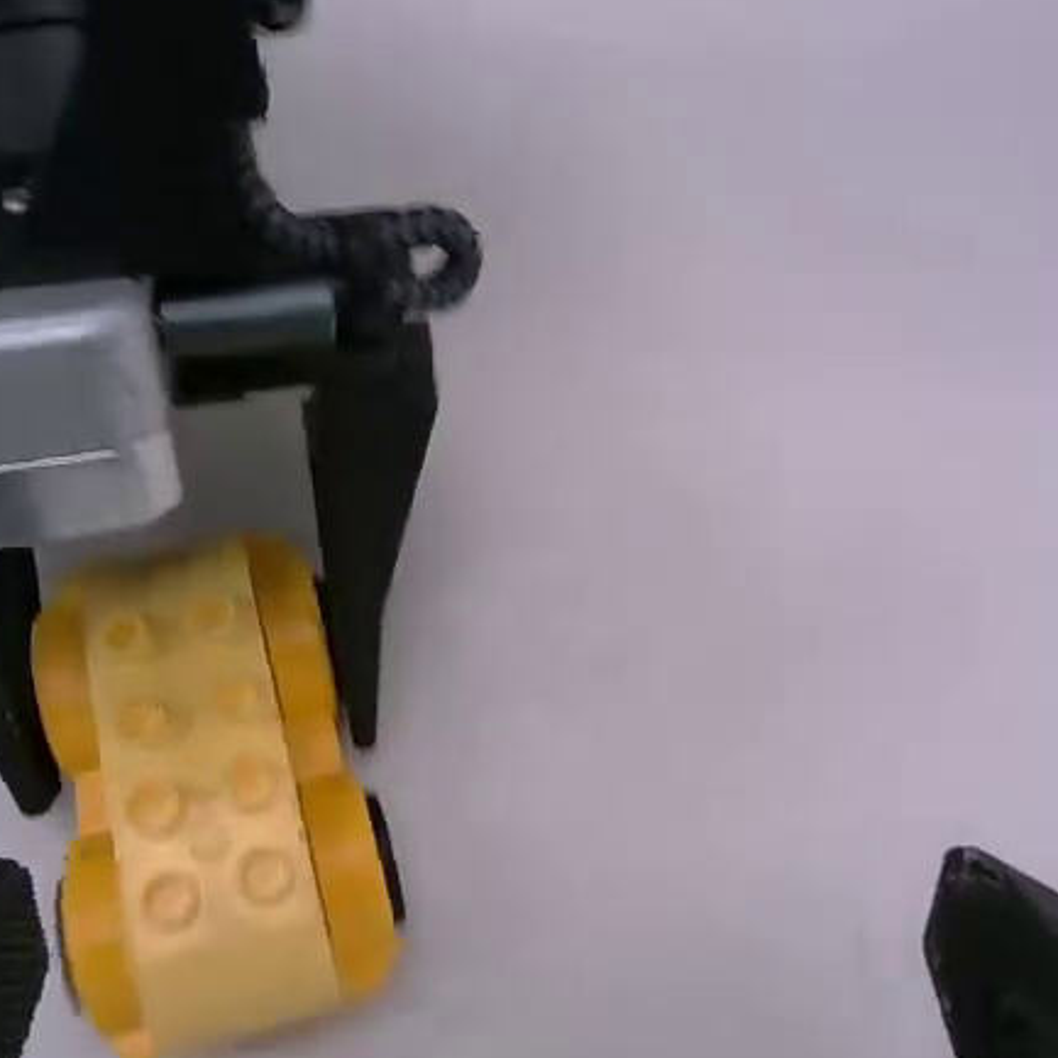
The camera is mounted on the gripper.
Question: Can you estimate how wide the yellow car actually is? Roughly is fine.
Answer: 0.05 m.

Question: What is the longest measurement of the yellow car? Roughly is fine.
Answer: 0.09 m.

Question: Depth estimate for the yellow car, please. Roughly is fine.
Answer: 0.16 m.

